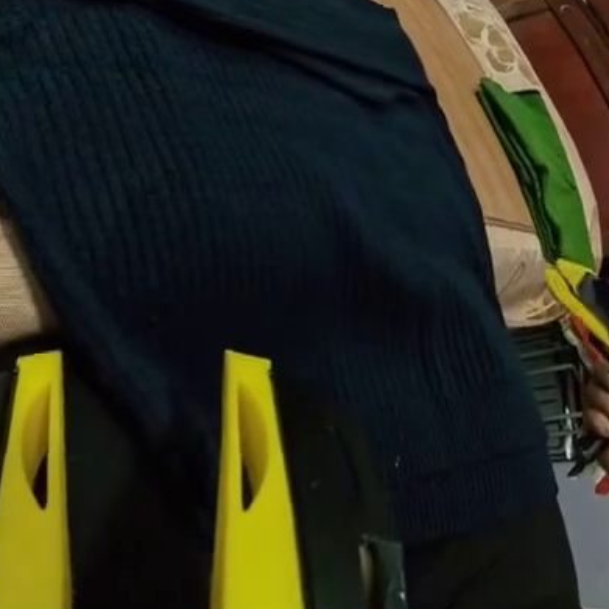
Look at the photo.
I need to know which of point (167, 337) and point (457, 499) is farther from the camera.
Point (457, 499)
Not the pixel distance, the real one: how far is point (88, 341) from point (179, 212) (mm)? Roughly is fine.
80 mm
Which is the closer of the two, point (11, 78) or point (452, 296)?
Point (11, 78)
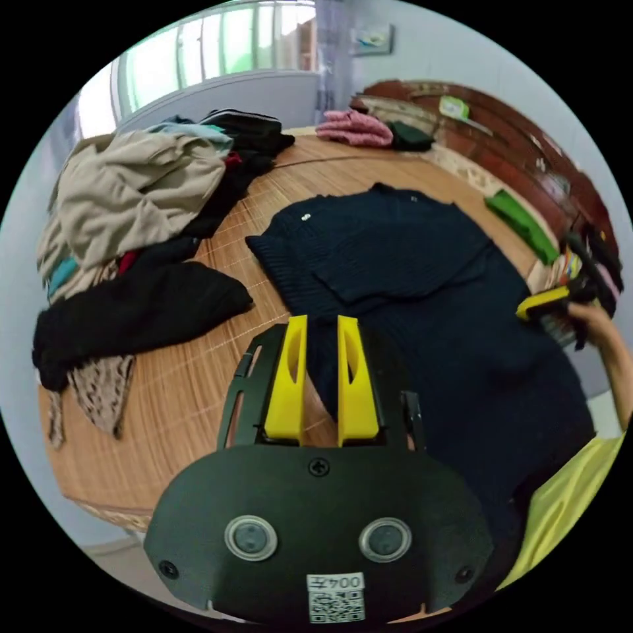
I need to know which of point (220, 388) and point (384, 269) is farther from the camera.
Point (384, 269)
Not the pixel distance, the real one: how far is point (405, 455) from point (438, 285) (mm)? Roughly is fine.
245 mm
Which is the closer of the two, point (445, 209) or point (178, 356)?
Point (178, 356)
